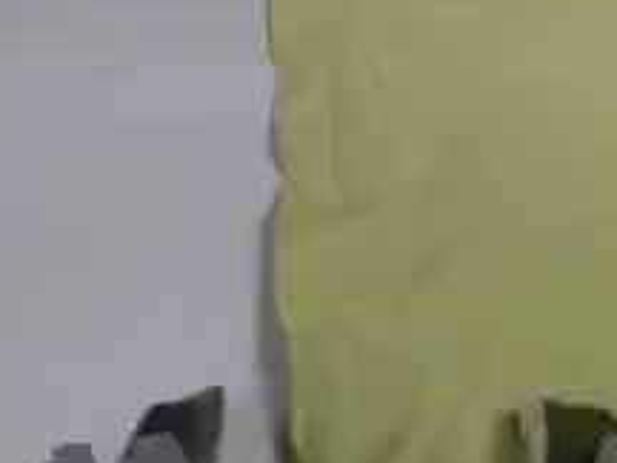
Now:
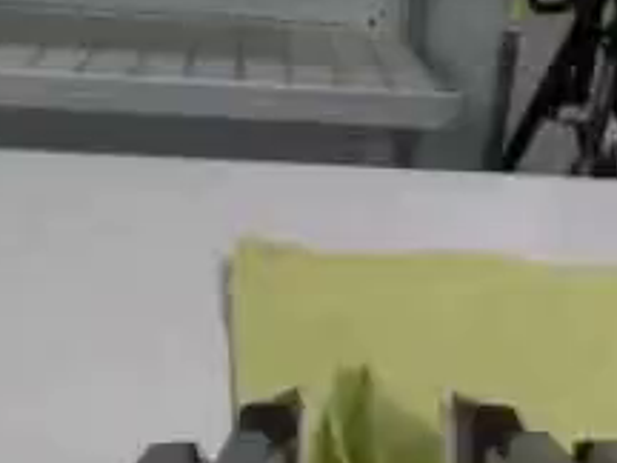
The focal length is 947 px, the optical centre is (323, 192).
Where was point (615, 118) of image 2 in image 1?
out of view
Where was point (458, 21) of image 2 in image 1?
out of view
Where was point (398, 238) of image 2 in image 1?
out of view
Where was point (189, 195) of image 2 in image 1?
out of view
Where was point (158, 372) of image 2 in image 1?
[177, 56]
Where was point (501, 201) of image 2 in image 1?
out of view
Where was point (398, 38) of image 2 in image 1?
out of view
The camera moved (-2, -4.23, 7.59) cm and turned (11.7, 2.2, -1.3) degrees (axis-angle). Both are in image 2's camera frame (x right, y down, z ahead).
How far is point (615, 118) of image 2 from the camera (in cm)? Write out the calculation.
Match in image 1: out of view, so can't triangulate
Depth by eye ~ 117.9 cm
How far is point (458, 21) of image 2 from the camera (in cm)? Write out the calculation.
Match in image 1: out of view, so can't triangulate
Depth by eye ~ 108.3 cm
